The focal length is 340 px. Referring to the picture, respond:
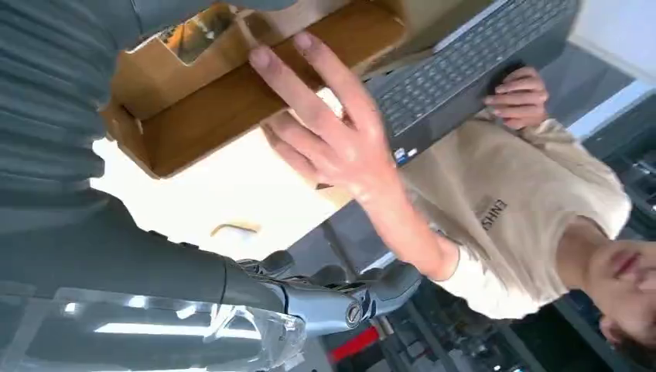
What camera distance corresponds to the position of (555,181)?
68.8 centimetres

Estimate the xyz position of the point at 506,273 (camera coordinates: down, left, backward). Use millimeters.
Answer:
(171, -357, -670)

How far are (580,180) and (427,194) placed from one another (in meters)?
0.310

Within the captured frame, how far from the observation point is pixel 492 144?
2.477 feet

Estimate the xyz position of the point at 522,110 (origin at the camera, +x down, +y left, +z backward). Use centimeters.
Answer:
(-13.1, -32.5, -55.8)

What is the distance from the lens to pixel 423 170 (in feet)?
2.684

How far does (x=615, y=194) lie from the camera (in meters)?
0.675

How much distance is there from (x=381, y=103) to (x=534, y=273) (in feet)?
1.576

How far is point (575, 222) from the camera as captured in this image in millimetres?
655

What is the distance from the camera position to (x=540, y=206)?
0.677 meters

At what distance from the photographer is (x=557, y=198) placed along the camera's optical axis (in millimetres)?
673

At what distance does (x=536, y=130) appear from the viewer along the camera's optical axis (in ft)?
2.392

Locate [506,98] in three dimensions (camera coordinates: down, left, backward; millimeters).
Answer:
(-150, -294, -552)

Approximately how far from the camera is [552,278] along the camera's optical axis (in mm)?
646
